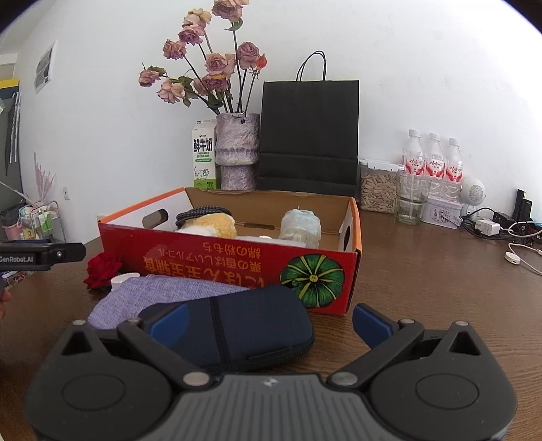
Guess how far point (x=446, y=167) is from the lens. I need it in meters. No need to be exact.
0.54 meters
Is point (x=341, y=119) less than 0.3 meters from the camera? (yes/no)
no
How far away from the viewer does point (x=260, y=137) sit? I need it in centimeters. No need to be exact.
61 centimeters
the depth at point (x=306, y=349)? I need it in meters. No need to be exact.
0.18 meters
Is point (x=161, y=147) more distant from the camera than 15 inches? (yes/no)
yes
